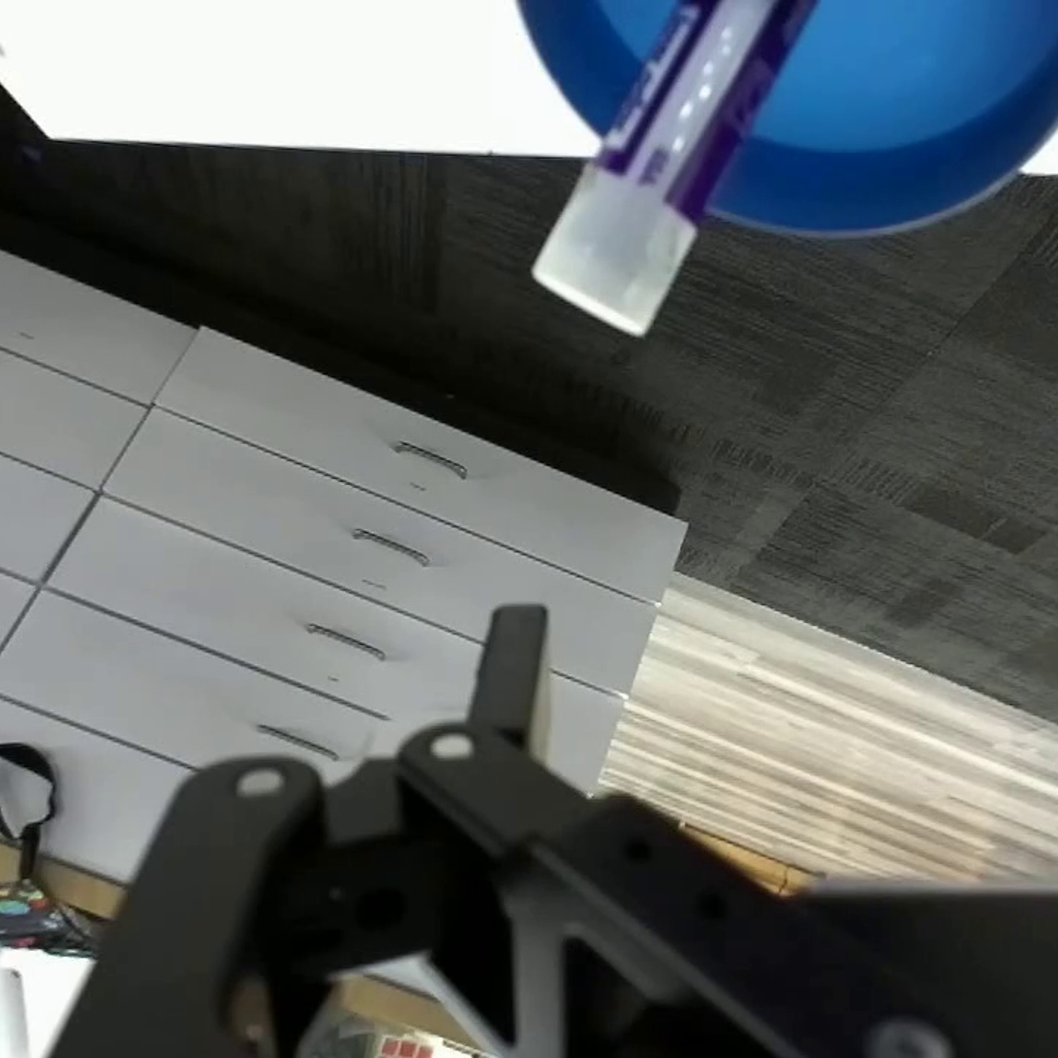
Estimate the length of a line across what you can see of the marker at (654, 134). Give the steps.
True span: about 1.7 cm
Edges: (617, 116), (723, 169)
Span in pixels = sqrt((723 - 617)^2 + (169 - 116)^2) = 119 px
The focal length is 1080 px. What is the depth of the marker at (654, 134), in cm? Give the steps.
Depth = focal length * true span / span in pixels = 1080 * 1.7 / 119 = 15.4 cm
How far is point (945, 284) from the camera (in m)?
1.211
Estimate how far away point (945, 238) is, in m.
1.149
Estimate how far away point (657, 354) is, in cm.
151.3
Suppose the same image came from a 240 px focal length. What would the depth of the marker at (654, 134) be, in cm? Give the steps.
Depth = focal length * true span / span in pixels = 240 * 1.7 / 119 = 3.4 cm
